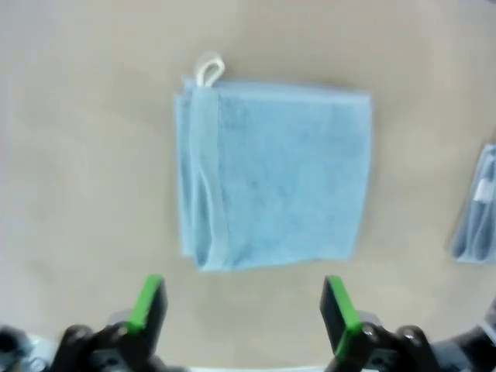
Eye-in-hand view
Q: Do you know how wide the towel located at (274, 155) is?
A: Approximately 19.1 centimetres.
